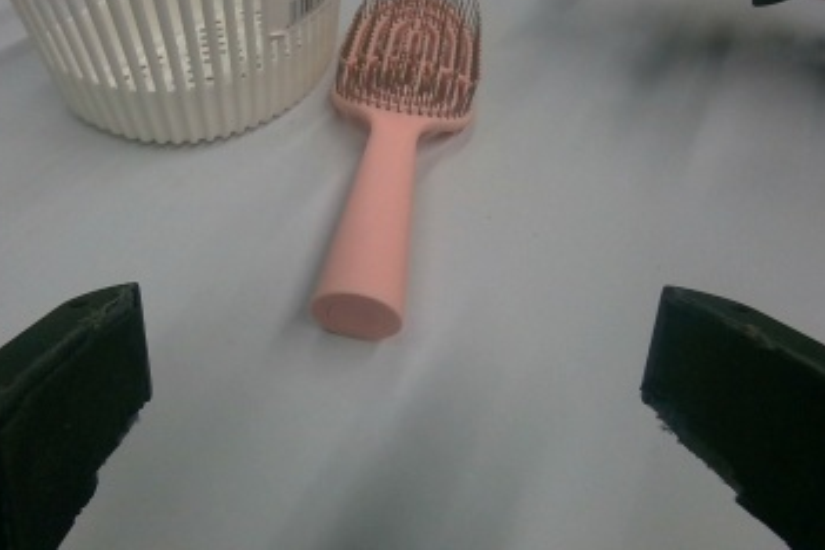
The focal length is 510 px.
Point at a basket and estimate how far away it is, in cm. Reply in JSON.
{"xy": [172, 48], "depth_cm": 19.2}
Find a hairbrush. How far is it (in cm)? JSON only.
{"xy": [381, 210], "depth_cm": 18.8}
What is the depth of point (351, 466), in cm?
15.8
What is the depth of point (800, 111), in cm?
28.8
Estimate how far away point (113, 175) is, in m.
0.223
